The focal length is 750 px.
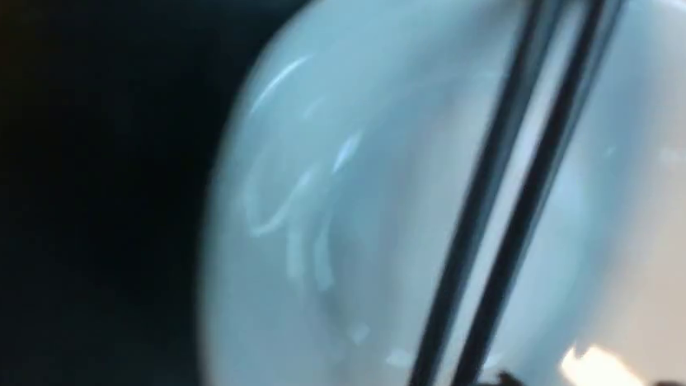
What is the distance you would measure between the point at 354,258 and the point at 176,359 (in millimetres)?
56

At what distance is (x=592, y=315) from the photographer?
20.8 cm

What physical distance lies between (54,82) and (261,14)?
5.4cm

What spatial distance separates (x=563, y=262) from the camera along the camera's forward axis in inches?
8.24

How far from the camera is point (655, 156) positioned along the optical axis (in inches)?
7.88

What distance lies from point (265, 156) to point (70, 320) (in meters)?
0.07

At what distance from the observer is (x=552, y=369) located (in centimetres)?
20.9

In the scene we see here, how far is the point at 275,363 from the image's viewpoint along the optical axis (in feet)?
0.63

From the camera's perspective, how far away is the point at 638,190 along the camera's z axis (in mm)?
203

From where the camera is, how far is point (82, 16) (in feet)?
0.60

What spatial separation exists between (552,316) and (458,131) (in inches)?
2.33

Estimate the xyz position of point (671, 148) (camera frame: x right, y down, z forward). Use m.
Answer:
(0.084, -0.011, 0.199)

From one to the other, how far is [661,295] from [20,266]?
0.555ft

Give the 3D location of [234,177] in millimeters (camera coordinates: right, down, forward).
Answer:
(-27, -4, 187)

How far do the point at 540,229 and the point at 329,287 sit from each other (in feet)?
0.20

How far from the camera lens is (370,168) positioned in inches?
7.73

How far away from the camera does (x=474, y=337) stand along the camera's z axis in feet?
0.68

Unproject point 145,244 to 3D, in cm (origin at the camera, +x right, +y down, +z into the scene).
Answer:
(-5.2, 1.3, 19.3)
